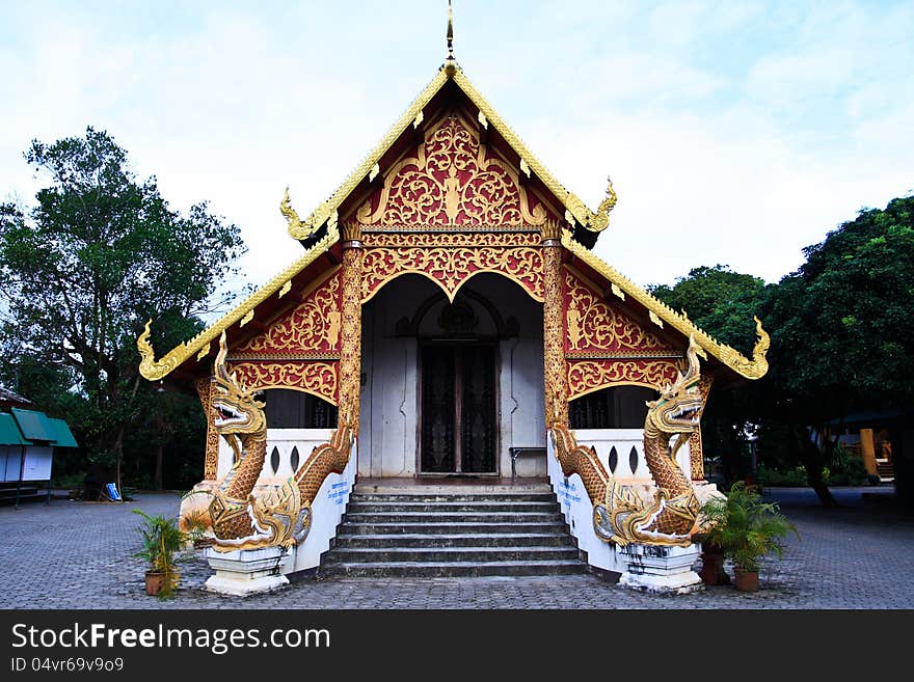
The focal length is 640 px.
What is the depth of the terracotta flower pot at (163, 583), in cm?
580.9
